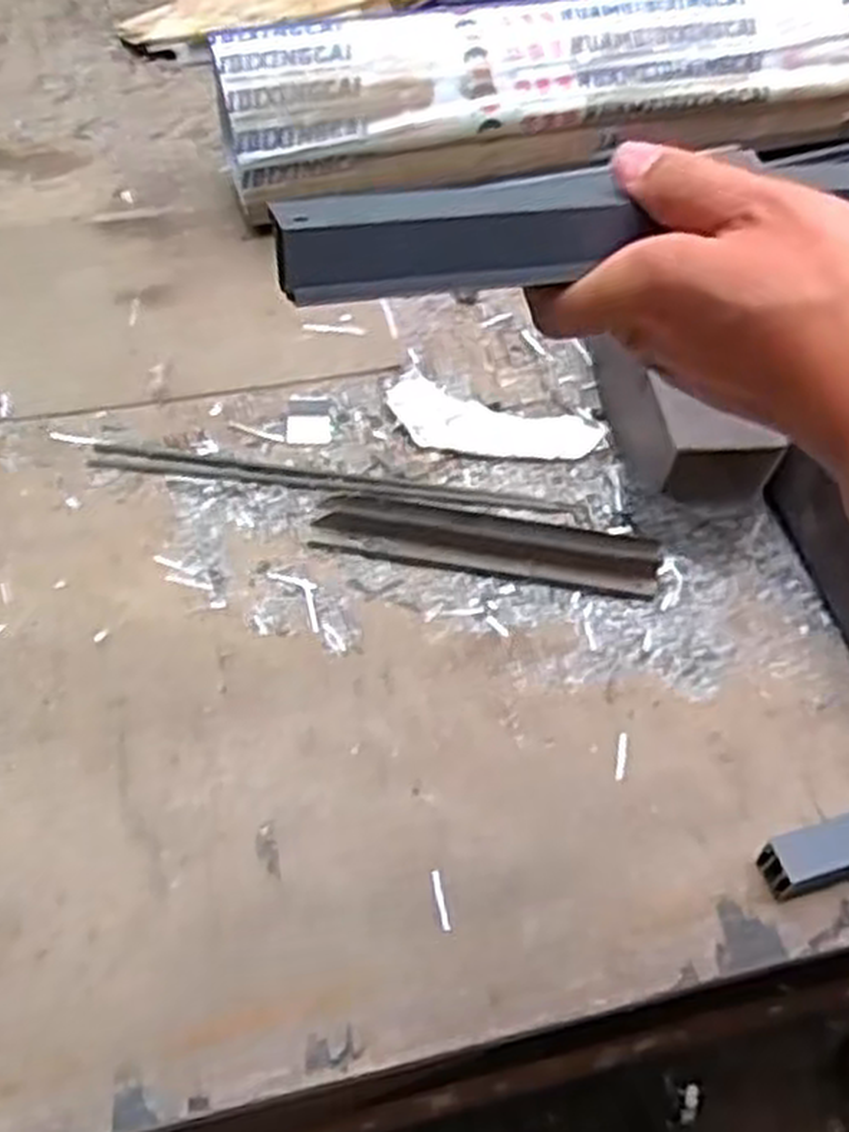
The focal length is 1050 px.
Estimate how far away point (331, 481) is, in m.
0.730
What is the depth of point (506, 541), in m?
0.695
